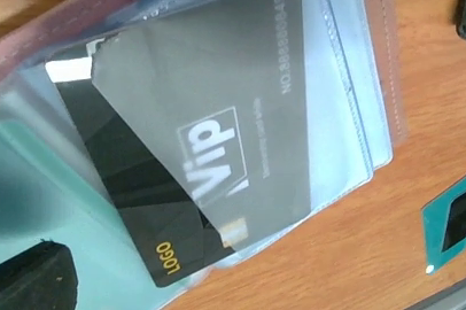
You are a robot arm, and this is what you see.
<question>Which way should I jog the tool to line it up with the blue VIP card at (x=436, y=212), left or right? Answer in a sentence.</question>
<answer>The blue VIP card at (x=436, y=212) is positioned to the gripper's right.</answer>
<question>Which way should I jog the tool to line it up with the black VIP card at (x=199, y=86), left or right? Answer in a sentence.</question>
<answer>The black VIP card at (x=199, y=86) is positioned to the gripper's left.</answer>
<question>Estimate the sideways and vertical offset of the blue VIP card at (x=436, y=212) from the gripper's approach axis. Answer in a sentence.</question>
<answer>The sideways and vertical offset from the gripper's axis to the blue VIP card at (x=436, y=212) is 8.2 cm to the right and 7.5 cm down.</answer>
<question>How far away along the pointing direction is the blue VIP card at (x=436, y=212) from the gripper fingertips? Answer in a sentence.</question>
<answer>To be level with the blue VIP card at (x=436, y=212), the gripper must still advance 11.2 cm.</answer>
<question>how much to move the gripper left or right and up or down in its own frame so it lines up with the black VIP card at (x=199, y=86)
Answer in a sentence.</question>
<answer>In gripper coordinates, pointing the fingers straight at the black VIP card at (x=199, y=86) calls for a shift of 1.7 cm to the left and 3.3 cm up.</answer>
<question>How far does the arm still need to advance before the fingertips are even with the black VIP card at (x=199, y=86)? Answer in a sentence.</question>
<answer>Projected onto the approach axis, the distance from the fingertips to the black VIP card at (x=199, y=86) comes to 2.0 cm.</answer>
